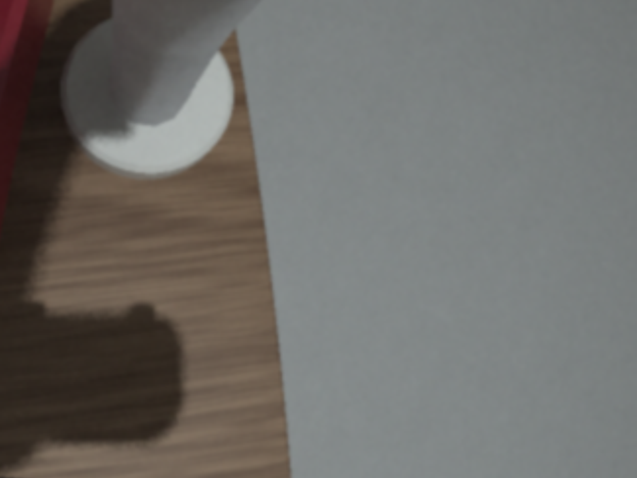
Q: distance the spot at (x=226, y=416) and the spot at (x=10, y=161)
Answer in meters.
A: Just about 0.176 meters.
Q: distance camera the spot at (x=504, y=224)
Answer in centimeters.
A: Depth: 155.4 centimeters.
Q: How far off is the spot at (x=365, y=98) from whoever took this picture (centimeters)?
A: Roughly 143.1 centimeters.
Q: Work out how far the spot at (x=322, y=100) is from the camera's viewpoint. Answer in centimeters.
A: 138.8 centimeters, roughly.
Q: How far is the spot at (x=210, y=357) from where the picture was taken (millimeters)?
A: Looks like 313 millimeters.
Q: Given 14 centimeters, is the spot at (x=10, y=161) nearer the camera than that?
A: No
